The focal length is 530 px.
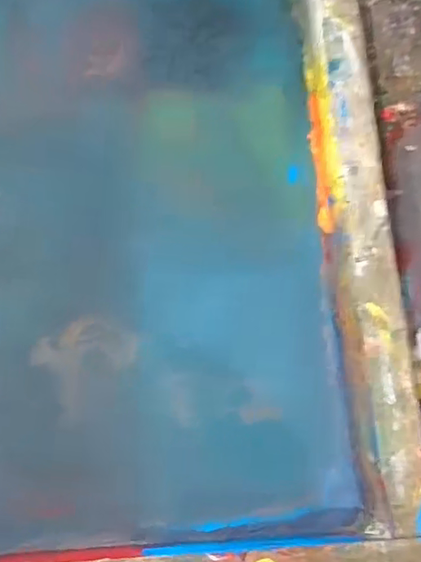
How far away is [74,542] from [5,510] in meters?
0.05

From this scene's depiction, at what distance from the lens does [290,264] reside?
1.372 ft

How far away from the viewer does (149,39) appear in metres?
0.47

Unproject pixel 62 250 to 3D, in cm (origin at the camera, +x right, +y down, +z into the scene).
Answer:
(-11.2, -2.2, 39.9)

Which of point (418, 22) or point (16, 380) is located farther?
point (418, 22)

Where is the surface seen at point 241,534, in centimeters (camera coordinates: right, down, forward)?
(2.2, 17.0, 34.0)

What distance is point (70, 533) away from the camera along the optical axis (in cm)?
33.6

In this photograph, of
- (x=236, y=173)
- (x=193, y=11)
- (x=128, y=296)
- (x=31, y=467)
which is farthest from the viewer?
(x=193, y=11)

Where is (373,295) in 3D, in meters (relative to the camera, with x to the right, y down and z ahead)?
(0.109, 0.012, 0.380)

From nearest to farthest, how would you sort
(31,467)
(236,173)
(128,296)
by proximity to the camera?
(31,467) < (128,296) < (236,173)

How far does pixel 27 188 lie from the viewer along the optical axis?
0.42m

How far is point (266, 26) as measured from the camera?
19.35 inches

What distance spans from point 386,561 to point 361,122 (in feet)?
1.00

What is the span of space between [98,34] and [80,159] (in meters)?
0.12

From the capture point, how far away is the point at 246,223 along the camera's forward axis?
427 millimetres

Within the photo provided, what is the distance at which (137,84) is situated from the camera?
0.46 meters

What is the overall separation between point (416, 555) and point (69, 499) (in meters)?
0.23

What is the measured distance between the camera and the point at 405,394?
0.36 metres

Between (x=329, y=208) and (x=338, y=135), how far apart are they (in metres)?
0.05

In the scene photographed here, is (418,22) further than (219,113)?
Yes

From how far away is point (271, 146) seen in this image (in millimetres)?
450

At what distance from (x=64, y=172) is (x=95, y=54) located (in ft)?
0.36
